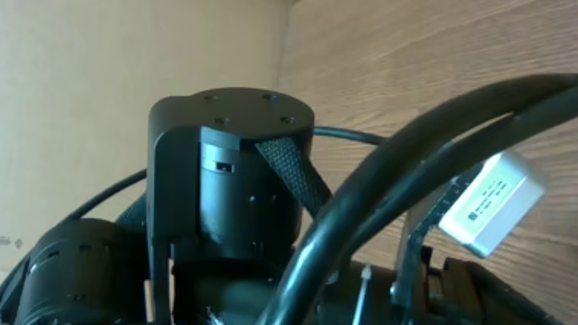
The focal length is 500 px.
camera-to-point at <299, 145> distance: 7.8 in
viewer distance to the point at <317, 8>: 35.7 in
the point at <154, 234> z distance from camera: 7.8 in
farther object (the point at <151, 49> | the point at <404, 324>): The point at <151, 49>
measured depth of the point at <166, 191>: 7.6 in
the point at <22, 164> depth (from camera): 31.5 in
